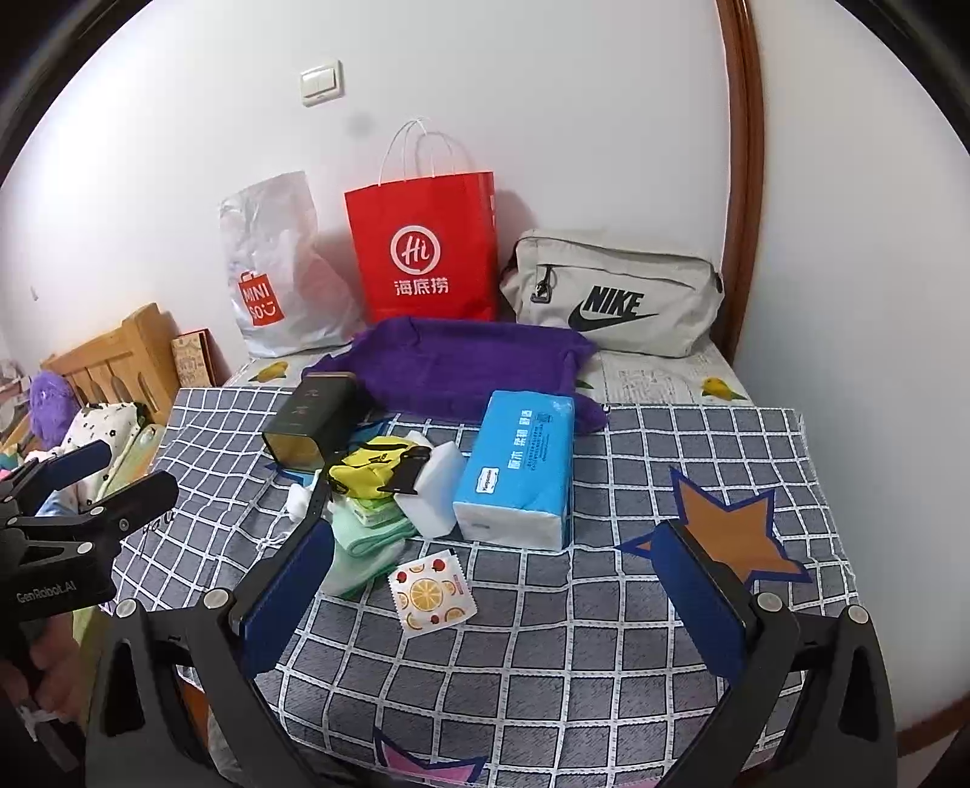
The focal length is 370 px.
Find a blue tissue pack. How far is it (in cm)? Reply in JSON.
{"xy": [513, 488], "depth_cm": 29.4}
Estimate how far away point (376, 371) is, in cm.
55.0
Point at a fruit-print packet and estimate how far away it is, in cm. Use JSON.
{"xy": [429, 589], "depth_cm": 27.7}
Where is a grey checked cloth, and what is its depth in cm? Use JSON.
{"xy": [577, 679], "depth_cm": 20.9}
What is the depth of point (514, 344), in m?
0.586
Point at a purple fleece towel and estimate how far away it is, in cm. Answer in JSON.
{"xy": [429, 368], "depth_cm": 54.4}
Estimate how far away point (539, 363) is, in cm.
54.0
